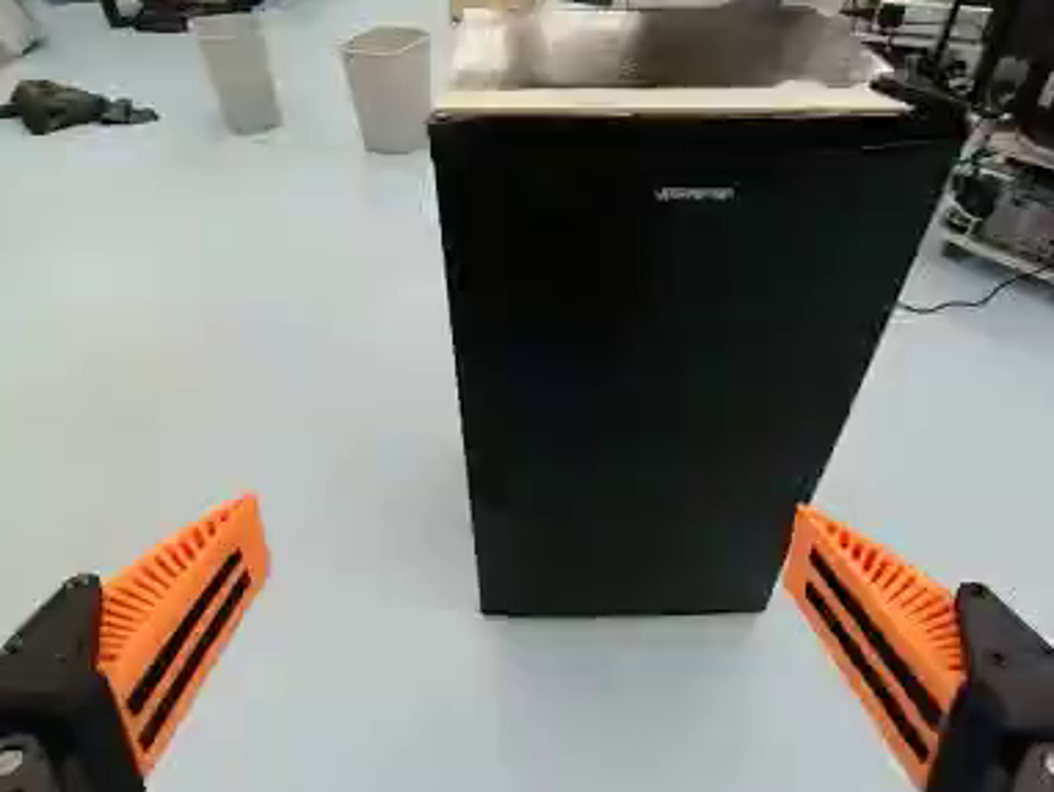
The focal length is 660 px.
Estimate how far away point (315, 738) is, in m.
0.911
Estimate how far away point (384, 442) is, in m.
1.349
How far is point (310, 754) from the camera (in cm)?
89.5
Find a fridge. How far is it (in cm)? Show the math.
Pixel: (691, 346)
Edges: (450, 327), (903, 281)
Size in the image = √((903 - 450)² + (327 - 281)²) = 455 px
Actual size ≈ 46.3 cm
Depth = focal length · actual size / size in the image = 660 · 46.3 / 455 = 67.2 cm
